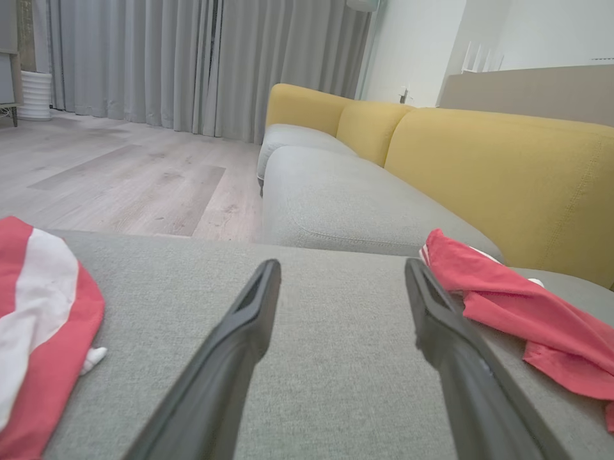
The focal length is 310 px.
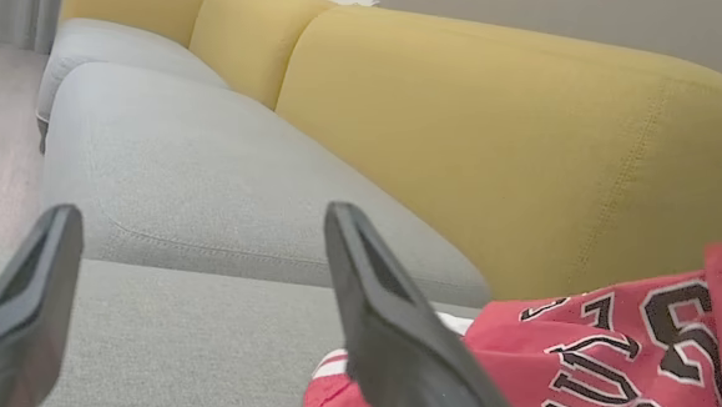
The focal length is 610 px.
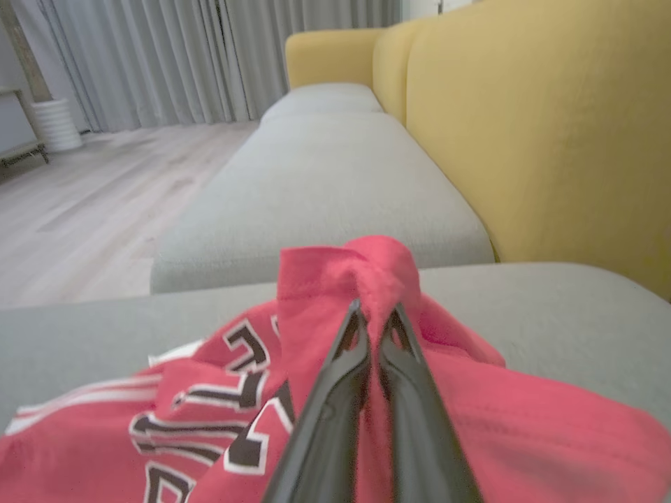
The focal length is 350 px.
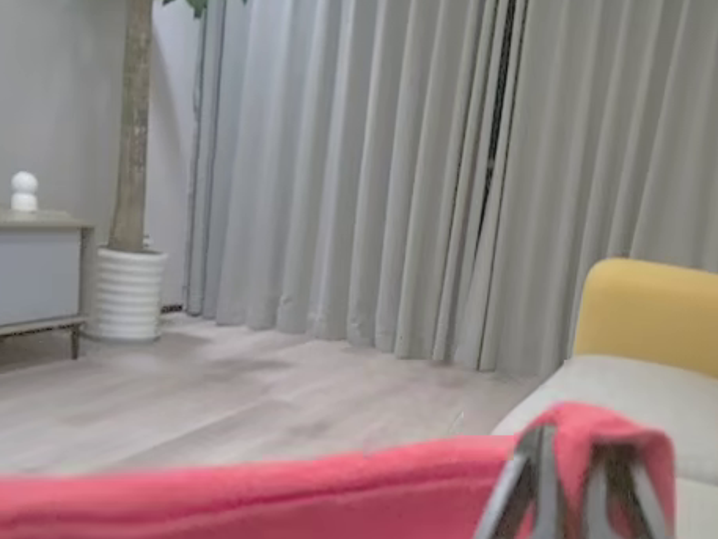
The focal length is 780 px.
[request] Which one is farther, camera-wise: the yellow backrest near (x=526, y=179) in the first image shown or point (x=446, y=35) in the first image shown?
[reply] point (x=446, y=35) in the first image shown
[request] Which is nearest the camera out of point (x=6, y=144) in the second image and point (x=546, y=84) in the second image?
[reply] point (x=546, y=84) in the second image
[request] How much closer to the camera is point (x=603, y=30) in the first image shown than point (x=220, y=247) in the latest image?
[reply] 2.90 m
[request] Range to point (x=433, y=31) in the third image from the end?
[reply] approximately 1.26 m
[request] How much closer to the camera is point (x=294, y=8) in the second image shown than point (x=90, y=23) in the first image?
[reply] 1.20 m
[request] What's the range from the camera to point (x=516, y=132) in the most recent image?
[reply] approximately 3.50 m
